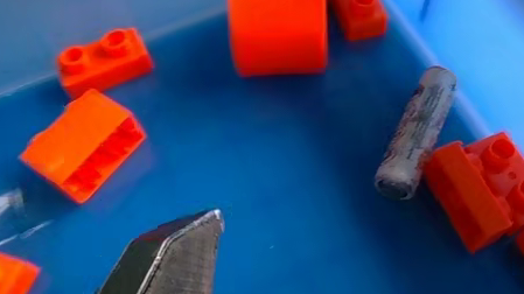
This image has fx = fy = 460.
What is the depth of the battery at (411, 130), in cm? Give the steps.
True size ≈ 1.5 cm
Endpoints: (397, 124), (435, 140)
Size in the image = √((435 − 397)² + (140 − 124)²) = 41 px
Depth = focal length × true size ÷ size in the image = 460 × 1.5 ÷ 41 = 16.8 cm
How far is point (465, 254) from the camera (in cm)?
15.6
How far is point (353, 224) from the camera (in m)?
0.161
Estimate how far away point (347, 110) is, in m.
0.184
